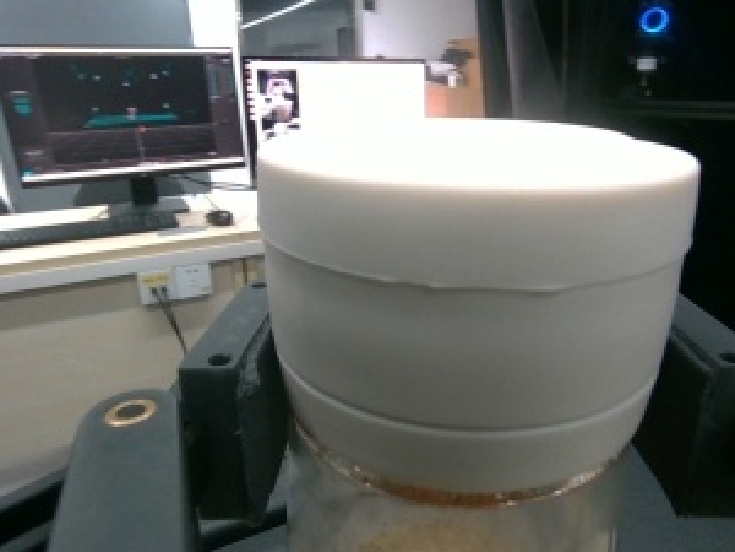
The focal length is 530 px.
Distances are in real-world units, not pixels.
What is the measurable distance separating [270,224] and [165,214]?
162.3 cm

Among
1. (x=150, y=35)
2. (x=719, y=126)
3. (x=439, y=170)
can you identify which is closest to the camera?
(x=439, y=170)

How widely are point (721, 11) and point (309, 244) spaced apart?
1407 millimetres

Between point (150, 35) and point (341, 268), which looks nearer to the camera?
point (341, 268)

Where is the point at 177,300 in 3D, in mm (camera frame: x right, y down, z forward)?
(-491, 63, 1415)

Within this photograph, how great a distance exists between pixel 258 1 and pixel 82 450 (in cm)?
358.2

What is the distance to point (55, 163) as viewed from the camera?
1.505m

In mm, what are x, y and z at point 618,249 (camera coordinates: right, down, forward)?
(28, -3, 58)

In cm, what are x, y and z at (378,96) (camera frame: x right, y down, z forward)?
(3.9, -59.9, 178.1)

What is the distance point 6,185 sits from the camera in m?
2.713

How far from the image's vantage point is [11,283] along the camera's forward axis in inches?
48.48

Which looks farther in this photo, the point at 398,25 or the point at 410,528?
the point at 398,25

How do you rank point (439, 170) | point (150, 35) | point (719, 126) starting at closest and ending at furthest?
point (439, 170) → point (719, 126) → point (150, 35)

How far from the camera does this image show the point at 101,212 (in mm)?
1608

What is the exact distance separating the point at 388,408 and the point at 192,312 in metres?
1.453

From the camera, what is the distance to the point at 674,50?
1214 millimetres

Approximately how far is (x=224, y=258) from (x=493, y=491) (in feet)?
4.656

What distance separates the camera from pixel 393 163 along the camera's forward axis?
0.061m

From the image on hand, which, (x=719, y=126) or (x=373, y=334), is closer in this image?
(x=373, y=334)

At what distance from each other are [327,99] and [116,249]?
31.49 inches

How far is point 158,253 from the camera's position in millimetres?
1358

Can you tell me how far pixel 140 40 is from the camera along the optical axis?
284.0cm

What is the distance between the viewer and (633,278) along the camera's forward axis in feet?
0.199
